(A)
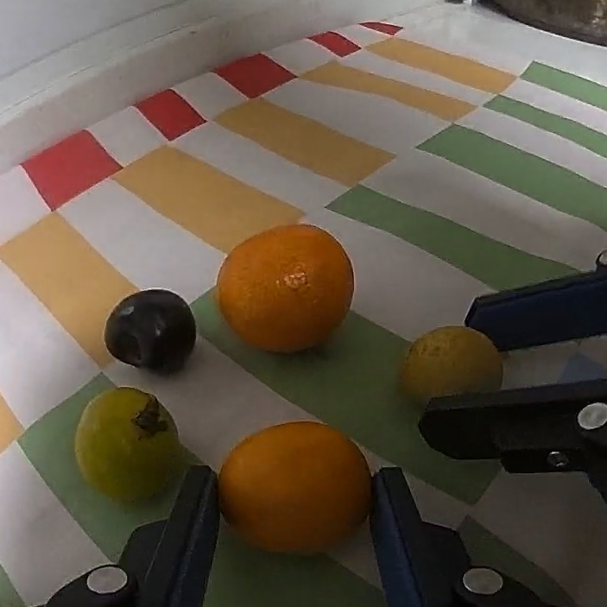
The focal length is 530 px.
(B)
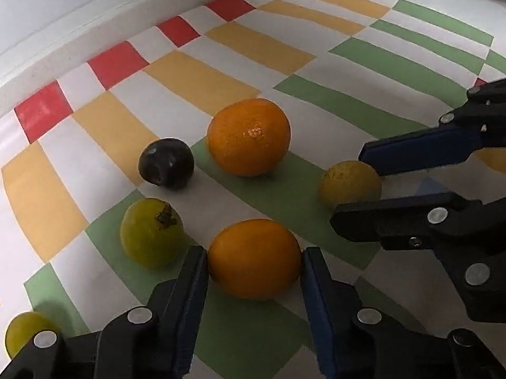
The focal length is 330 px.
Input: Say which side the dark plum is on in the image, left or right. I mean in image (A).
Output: left
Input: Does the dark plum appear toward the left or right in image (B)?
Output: left
